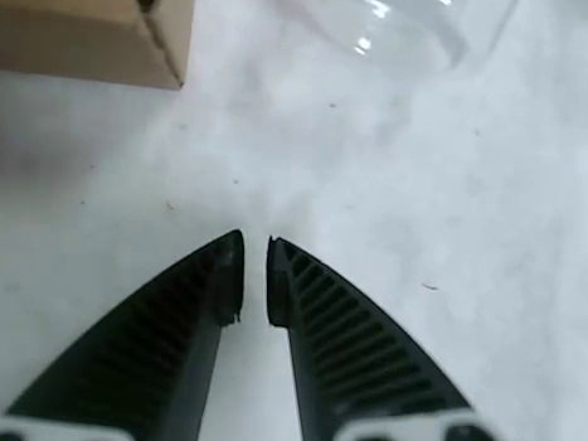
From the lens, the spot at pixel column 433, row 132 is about 0.16 m away.
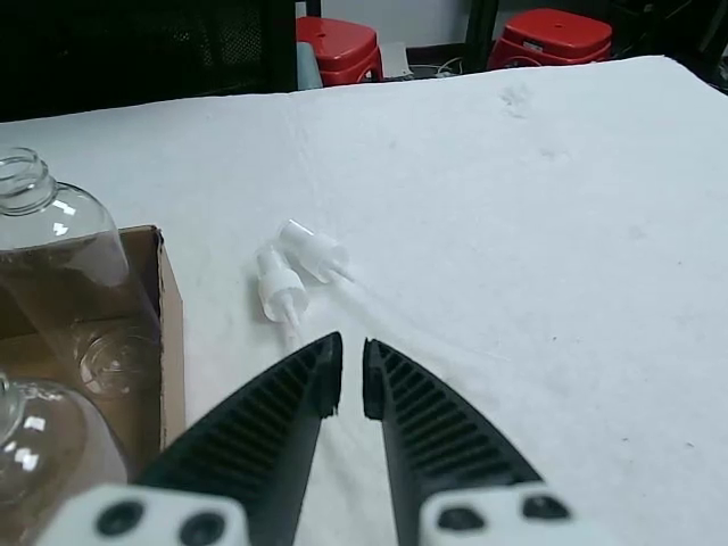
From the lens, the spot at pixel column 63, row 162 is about 0.40 m away.
